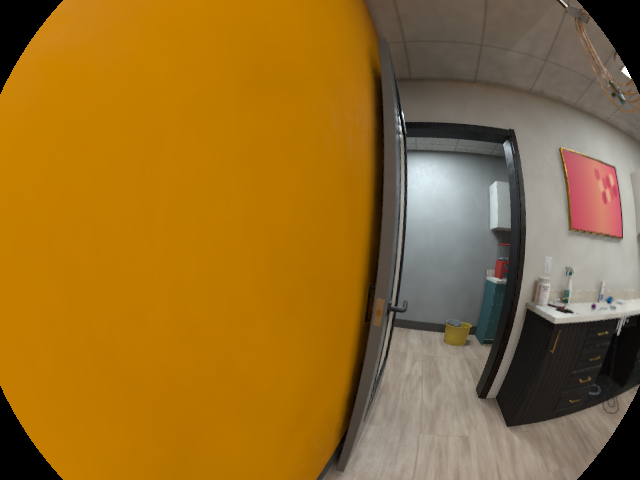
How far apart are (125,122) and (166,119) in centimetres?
3.2

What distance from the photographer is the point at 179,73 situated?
0.098 metres

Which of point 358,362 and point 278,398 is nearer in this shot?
point 278,398

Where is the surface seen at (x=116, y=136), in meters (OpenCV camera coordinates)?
(-0.122, -0.062, 0.074)

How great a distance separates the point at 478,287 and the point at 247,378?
3.214 meters

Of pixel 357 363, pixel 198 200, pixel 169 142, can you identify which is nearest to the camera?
pixel 169 142

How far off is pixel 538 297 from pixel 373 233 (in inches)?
54.97

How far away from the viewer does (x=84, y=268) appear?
6.5 centimetres

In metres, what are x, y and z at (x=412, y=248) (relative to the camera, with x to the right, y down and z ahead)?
(1.314, 0.121, 2.814)

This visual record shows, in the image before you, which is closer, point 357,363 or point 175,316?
point 175,316

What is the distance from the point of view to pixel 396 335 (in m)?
2.532

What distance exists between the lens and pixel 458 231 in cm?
253.3

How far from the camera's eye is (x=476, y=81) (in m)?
1.125

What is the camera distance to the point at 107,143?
2.73 inches

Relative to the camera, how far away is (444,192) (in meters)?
2.630

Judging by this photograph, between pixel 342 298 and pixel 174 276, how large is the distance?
1.322 feet

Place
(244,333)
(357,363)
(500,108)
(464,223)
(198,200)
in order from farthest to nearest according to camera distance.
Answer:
(464,223) → (500,108) → (357,363) → (244,333) → (198,200)

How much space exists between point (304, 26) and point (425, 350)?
277.6 cm

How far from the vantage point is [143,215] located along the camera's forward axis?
4.01 inches

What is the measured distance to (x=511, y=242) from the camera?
1.153 meters

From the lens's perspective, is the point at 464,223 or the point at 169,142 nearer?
the point at 169,142

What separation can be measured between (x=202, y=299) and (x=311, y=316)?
0.219 meters

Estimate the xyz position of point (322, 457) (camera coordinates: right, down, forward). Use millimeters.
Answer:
(10, 854, 517)
